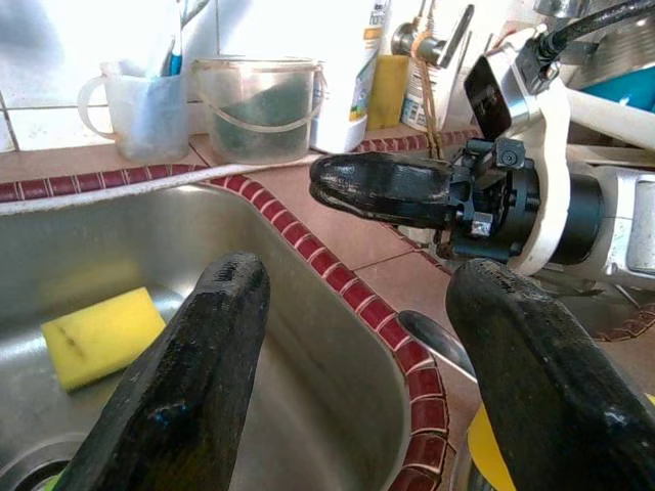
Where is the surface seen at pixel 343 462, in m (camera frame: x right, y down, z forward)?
(0.011, 0.167, 0.315)

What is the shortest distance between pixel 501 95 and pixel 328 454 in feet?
0.934

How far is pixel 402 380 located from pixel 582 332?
0.174 metres

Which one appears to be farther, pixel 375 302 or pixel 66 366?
pixel 66 366

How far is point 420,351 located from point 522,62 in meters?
0.159

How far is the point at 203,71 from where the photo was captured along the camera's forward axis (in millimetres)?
352

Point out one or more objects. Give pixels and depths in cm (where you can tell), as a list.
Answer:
- clear tub (255, 103)
- toothbrush cup (143, 107): 35.4 cm

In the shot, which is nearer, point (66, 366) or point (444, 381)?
point (444, 381)

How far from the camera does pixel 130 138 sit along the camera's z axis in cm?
36.8

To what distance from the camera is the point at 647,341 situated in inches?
10.84

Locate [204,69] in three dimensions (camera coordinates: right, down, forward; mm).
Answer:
(-108, -153, 351)

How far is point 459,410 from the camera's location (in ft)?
0.679

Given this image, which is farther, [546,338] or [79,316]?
[79,316]

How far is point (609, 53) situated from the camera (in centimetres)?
62.5

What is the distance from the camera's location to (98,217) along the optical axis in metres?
0.347

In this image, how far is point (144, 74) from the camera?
0.352 metres

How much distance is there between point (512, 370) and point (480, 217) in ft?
0.413

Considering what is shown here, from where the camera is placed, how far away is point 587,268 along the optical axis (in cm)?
19.6
